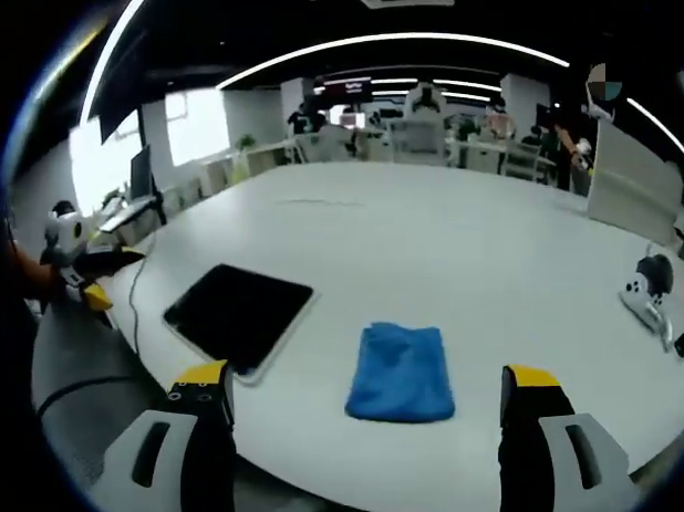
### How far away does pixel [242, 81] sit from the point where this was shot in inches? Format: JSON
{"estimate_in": 172.0}

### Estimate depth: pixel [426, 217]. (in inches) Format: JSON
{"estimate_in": 20.0}

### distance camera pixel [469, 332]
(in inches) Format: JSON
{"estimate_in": 9.3}

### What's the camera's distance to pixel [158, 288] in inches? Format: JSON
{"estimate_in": 14.5}

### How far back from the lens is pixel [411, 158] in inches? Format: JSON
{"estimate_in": 72.5}

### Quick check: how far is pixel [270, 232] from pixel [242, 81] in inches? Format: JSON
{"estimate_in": 251.8}

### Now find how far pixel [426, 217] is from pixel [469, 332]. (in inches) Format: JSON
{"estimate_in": 13.0}

